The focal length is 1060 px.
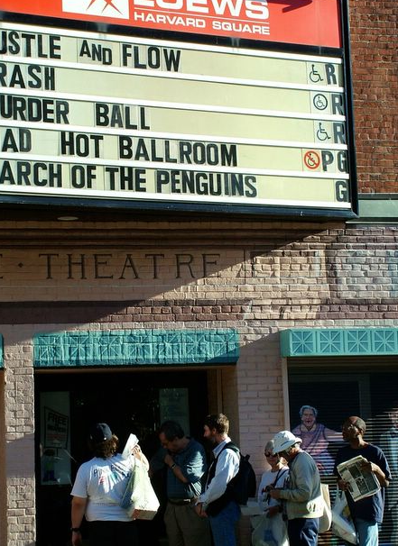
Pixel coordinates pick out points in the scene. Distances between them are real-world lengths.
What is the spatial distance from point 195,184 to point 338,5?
2672mm

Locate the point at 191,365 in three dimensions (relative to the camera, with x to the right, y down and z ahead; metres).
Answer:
(-0.08, 0.97, 11.04)

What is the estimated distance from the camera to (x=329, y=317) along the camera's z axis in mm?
11512

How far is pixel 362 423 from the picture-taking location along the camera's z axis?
1041cm

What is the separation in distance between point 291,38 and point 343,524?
16.5 feet

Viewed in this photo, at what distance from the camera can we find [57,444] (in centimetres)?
1144

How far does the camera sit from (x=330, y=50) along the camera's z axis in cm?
1128

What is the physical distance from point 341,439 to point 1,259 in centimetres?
405

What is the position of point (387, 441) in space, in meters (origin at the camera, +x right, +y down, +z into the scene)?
(2.03, 1.82, 11.36)

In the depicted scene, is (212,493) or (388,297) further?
(388,297)

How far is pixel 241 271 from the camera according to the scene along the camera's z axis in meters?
11.4

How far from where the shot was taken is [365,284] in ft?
38.2

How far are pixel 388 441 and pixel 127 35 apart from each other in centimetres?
507

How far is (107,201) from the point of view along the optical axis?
33.1 feet

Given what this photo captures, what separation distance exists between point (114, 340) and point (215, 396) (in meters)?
1.59

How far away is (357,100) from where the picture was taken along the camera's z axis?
1214cm

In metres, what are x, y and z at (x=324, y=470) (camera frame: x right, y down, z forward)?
(1.32, 2.09, 11.13)

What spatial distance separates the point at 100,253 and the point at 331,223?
8.31 feet

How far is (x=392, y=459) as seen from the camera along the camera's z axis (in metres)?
11.3
